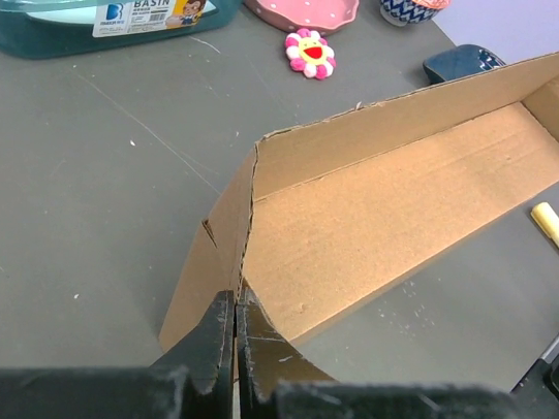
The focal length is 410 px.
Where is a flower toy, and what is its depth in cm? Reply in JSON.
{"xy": [309, 54], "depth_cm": 50.3}
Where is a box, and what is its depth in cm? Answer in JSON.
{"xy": [25, 28], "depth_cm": 35.5}
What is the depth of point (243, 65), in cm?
48.1
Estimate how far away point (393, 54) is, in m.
0.588
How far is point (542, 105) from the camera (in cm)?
26.6
